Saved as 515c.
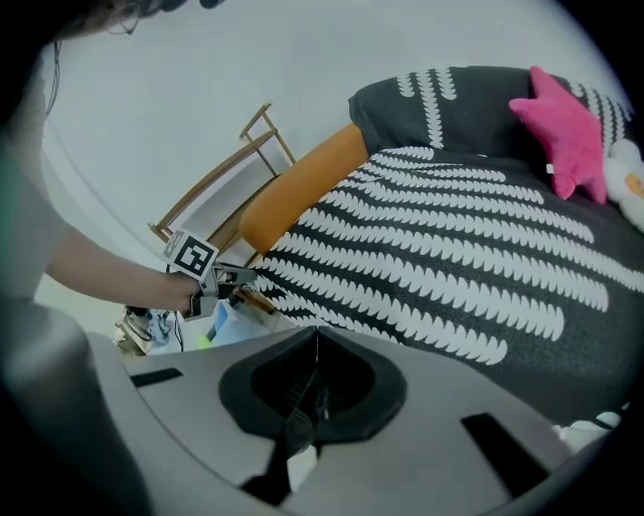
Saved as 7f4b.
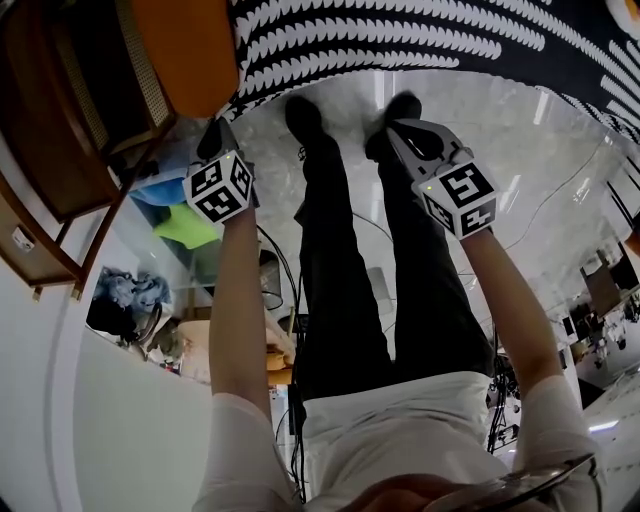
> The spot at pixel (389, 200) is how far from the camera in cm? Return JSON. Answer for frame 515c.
{"result_cm": 32.4}
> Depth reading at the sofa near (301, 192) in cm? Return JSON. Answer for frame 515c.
{"result_cm": 35.7}
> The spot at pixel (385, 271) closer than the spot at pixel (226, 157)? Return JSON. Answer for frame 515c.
{"result": true}
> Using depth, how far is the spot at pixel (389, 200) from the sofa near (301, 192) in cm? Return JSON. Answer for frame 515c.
{"result_cm": 20.9}
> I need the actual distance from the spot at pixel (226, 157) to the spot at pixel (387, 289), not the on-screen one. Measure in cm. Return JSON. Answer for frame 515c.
{"result_cm": 104.4}
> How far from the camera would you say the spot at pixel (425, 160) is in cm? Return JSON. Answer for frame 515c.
{"result_cm": 39.4}
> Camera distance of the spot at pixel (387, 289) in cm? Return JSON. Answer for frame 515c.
{"result_cm": 22.5}
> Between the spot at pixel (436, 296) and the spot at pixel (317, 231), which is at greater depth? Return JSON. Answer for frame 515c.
{"result": "spot at pixel (317, 231)"}
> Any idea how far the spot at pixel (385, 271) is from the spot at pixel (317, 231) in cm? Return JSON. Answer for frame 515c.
{"result_cm": 16.9}
